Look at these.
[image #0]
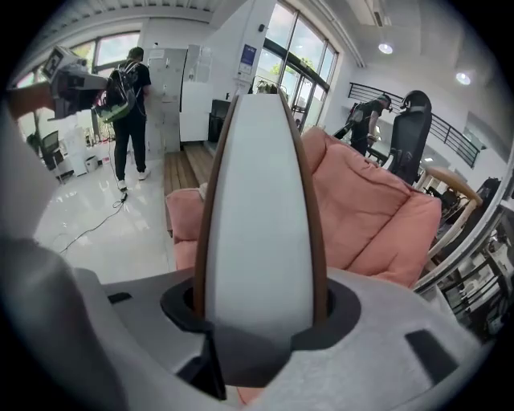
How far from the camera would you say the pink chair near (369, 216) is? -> The pink chair near (369, 216) sits about 0.355 meters away.
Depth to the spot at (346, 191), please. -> About 0.414 meters.
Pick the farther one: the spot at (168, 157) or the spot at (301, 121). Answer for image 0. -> I think the spot at (301, 121).
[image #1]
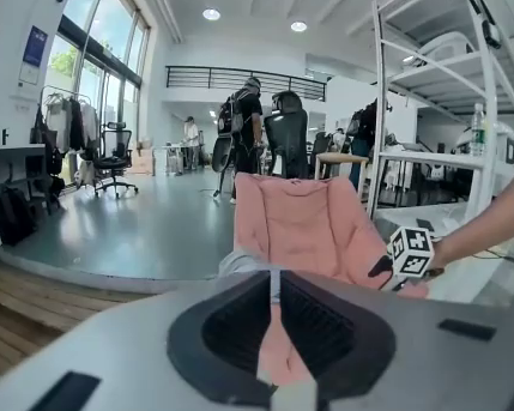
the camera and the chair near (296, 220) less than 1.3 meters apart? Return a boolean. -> true
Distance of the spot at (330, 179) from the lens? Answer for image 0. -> Close to 0.458 meters.
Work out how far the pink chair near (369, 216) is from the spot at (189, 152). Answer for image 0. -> approx 2.203 meters
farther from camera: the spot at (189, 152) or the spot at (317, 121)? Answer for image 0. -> Farther: the spot at (317, 121)
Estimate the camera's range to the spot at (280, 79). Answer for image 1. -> 5.569 meters.
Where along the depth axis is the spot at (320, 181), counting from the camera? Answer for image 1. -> The camera is 0.950 meters from the spot at (320, 181).
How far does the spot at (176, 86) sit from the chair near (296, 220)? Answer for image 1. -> About 6.868 meters apart.
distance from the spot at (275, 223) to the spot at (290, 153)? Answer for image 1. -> The distance is about 0.756 meters.
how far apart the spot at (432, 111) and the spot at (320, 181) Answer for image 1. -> It comes to 6.470 meters.
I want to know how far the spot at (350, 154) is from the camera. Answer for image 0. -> 0.423 meters from the camera.
